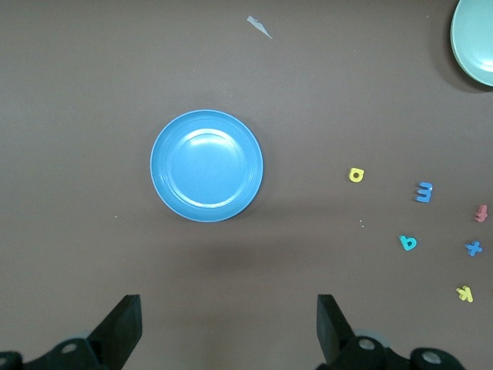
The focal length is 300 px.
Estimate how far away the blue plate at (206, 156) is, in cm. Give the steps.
True size ~ 19.7 cm
Edges: (150, 165), (263, 165)
Apparent size = 263 - 150 = 113 px
Depth = focal length * true size / apparent size = 300 * 19.7 / 113 = 52.3 cm
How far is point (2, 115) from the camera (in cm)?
52.8
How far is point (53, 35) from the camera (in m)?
0.51
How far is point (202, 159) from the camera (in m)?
0.54
